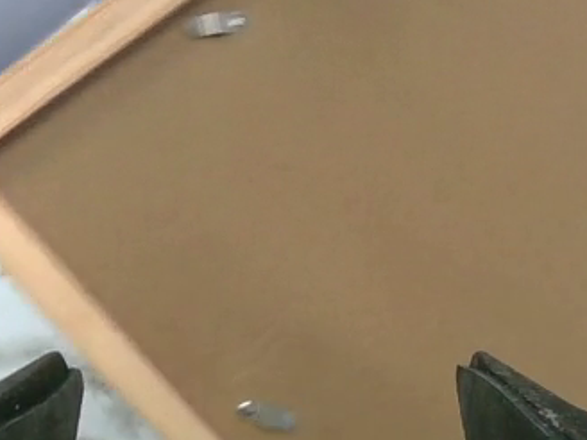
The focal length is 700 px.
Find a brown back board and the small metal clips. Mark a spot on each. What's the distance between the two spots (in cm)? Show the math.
Brown back board: pixel (432, 185), depth ≈ 29.0 cm
Small metal clips: pixel (265, 415), depth ≈ 25.8 cm
Gap in the image plane ≈ 11.2 cm
Depth gap = 29.0 - 25.8 = 3.2 cm
Distance = √(gap in the image plane² + depth gap²) = √(11.2² + 3.2²) = 11.6 cm
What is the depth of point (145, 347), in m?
0.245
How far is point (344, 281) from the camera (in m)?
0.273
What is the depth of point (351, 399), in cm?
27.1
